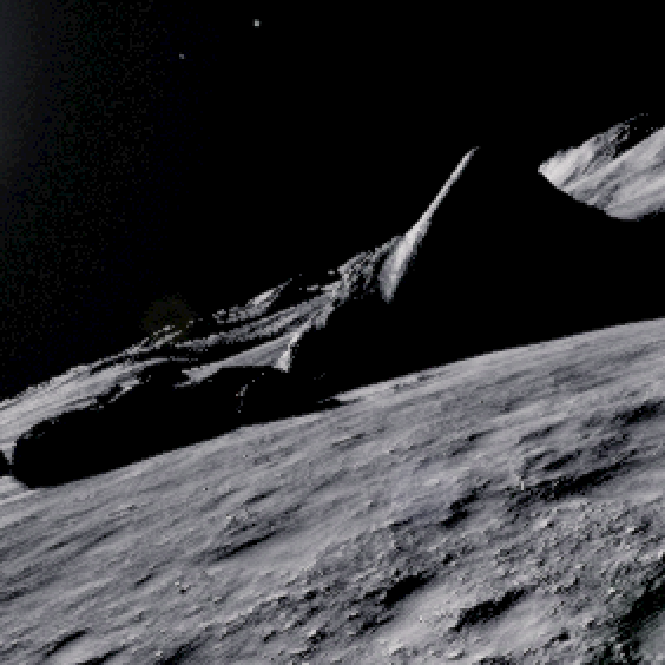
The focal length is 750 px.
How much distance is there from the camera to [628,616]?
4942 millimetres

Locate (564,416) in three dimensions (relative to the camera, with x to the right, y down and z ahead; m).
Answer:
(2.92, 1.14, 9.82)

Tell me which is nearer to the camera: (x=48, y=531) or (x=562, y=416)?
(x=562, y=416)

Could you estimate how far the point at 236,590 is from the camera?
25.4 feet

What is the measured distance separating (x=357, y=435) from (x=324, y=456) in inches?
40.3

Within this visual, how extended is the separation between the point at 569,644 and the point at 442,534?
2587mm

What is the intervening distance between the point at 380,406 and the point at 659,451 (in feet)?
24.8

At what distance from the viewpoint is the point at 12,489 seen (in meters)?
22.6

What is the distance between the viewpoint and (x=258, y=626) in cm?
670

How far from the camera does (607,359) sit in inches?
515

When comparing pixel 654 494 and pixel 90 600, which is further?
pixel 90 600

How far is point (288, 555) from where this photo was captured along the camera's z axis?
27.0ft

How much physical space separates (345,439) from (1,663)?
6584mm

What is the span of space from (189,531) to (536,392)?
5771 mm

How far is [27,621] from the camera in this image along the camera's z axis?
9213 millimetres

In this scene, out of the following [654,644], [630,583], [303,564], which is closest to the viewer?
[654,644]

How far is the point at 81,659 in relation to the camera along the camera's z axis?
291 inches

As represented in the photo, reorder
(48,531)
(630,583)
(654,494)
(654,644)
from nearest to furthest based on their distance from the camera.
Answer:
(654,644) → (630,583) → (654,494) → (48,531)

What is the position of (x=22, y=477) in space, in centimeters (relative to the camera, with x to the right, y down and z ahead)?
(-1084, 516, 2513)

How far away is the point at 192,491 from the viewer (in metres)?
13.0

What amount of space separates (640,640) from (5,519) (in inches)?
615

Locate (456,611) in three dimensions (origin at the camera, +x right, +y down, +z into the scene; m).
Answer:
(0.94, 2.21, 5.78)

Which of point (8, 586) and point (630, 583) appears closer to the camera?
point (630, 583)
